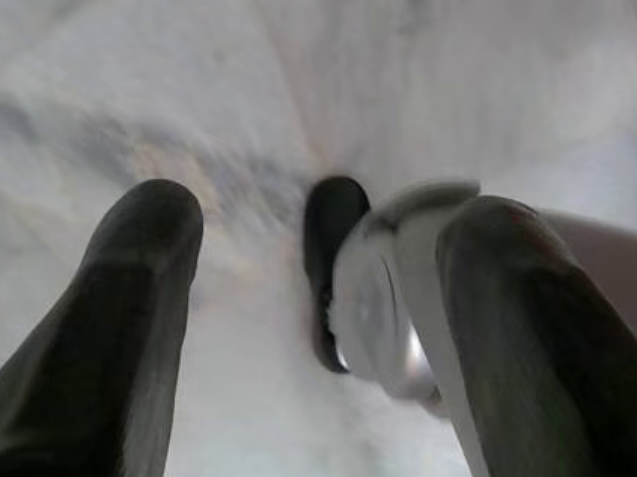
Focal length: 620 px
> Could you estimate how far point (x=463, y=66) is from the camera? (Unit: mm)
Roughly 658mm.
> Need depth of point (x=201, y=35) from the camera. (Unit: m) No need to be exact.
It's 0.63m away.
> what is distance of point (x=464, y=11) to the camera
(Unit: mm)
Roughly 655mm.
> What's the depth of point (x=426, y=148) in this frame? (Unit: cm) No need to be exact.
It's 66cm away.
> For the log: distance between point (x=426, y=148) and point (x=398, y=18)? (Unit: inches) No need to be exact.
My estimate is 6in.
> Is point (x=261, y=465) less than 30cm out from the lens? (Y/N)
N.
